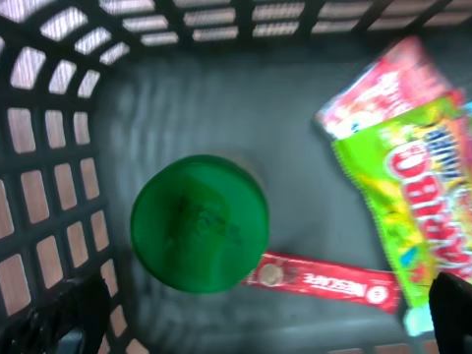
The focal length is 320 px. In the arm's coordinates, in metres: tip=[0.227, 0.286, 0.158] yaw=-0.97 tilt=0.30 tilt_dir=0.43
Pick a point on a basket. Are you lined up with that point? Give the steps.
Basket: at (111, 87)
Where the gripper would land: (264, 230)
Gap right in the picture ≈ -0.101 m
Gap up in the picture ≈ 0.073 m
Picture right, in the arm's axes = (cos(yaw), sin(yaw)) = (cos(-0.97), sin(-0.97)) = (0.565, -0.825)
Picture up, in the arm's axes = (-sin(yaw), cos(yaw)) = (0.825, 0.565)
Move = gap right × picture right + gap up × picture up = -0.101 × (0.565, -0.825) + 0.073 × (0.825, 0.565) = (0.003, 0.125) m
New position = tip + move = (0.227, 0.286) + (0.003, 0.125) = (0.230, 0.411) m
Length of the move = √(0.003² + 0.125²) = 0.125 m
Lined up (within 0.02 m)? 0.125 ≥ 0.02, so no
